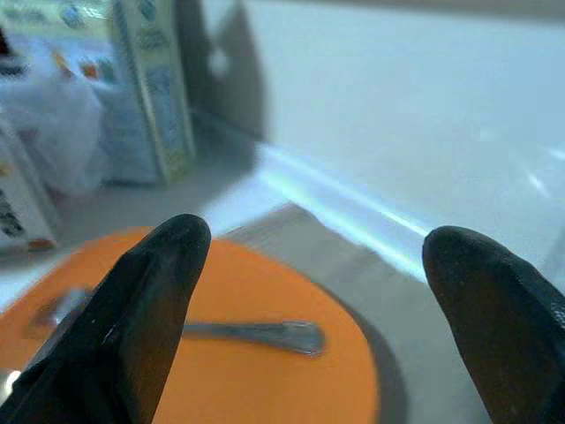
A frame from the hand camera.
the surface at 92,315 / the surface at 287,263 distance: 232mm
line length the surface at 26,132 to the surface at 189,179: 162mm
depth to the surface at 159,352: 73mm
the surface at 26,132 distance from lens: 268mm
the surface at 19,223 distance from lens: 275mm
